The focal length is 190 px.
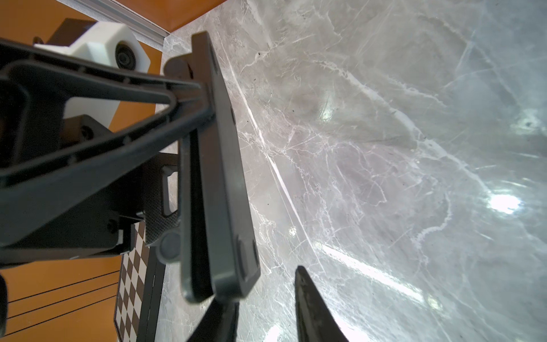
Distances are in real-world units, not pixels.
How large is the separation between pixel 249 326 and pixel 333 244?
0.164 m

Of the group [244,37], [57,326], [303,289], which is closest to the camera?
[303,289]

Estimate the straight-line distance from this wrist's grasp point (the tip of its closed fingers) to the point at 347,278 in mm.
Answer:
118

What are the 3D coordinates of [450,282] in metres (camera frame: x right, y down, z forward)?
(0.127, 0.075, 0.133)

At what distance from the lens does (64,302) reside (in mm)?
478

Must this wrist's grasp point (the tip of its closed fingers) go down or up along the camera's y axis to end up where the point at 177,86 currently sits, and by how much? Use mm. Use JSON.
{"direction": "up", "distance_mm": 85}

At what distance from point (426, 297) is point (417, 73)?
15.8cm

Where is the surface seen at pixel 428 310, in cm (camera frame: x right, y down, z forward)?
(11.7, 9.7, 13.9)

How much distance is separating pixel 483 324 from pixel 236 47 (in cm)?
37.0

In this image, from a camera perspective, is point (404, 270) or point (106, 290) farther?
point (106, 290)

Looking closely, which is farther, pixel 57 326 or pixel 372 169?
pixel 57 326

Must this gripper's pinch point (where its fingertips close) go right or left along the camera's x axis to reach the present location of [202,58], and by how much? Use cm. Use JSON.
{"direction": "left", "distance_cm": 3.4}

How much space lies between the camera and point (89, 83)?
8.2 centimetres

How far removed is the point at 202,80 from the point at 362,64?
15.6cm

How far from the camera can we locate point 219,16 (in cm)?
33.4

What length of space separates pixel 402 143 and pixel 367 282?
114 mm

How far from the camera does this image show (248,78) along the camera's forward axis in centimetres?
27.7

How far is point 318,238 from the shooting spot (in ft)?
0.641

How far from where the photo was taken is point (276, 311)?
0.224 m

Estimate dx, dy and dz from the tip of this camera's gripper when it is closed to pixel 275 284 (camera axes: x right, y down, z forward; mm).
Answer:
(9, 79, 131)

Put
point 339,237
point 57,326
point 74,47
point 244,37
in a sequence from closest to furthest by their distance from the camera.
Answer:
1. point 74,47
2. point 339,237
3. point 244,37
4. point 57,326

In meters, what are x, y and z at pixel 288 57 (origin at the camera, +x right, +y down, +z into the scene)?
(0.026, -0.124, 0.234)

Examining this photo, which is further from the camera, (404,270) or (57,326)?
(57,326)

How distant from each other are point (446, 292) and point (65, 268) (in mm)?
717

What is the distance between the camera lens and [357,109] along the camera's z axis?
18.0 centimetres

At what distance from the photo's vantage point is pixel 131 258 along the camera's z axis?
436 millimetres

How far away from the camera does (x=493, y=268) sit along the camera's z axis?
0.397 feet
